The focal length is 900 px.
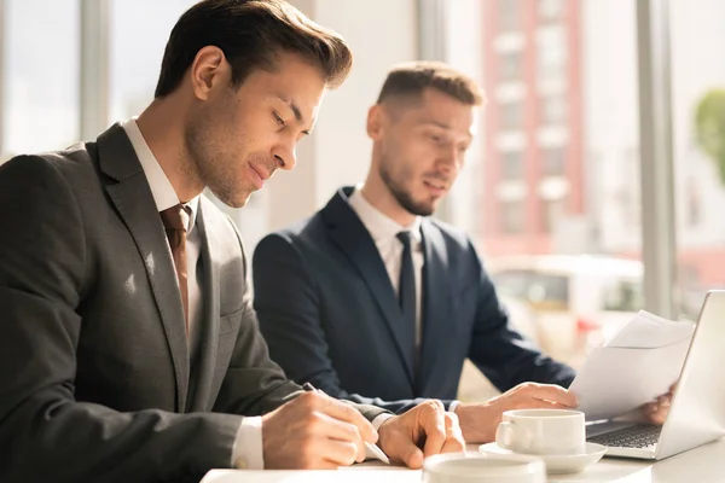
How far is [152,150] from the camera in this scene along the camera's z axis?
5.56 ft

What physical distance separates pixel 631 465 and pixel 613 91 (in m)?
2.03

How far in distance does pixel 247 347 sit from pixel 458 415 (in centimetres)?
47

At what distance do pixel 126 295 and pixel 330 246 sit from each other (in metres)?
1.06

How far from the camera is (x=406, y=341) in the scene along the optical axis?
8.20 ft

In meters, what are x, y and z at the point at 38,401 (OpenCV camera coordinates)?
(-0.47, 0.23, 1.31)

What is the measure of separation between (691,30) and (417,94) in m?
0.98

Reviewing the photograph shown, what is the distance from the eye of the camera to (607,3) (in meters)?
3.16

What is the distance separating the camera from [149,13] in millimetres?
4203

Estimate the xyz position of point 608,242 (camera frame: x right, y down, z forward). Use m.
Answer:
(0.86, 0.00, 3.17)

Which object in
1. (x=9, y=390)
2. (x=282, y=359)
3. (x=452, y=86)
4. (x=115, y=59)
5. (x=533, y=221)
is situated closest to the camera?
(x=9, y=390)

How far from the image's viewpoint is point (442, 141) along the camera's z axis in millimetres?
2699

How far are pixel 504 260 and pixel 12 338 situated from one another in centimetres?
244

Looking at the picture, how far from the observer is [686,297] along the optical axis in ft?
9.74

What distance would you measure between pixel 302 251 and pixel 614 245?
123cm

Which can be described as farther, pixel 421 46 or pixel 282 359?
pixel 421 46

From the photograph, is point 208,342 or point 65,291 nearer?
point 65,291

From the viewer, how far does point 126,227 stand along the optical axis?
5.11ft

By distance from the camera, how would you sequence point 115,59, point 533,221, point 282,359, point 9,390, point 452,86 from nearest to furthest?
point 9,390 → point 282,359 → point 452,86 → point 533,221 → point 115,59

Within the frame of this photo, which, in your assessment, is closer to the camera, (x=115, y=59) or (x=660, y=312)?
(x=660, y=312)

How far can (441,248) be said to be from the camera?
269cm

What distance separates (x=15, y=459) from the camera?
4.31ft

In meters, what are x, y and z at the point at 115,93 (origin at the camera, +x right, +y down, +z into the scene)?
(-1.15, -0.69, 4.20)
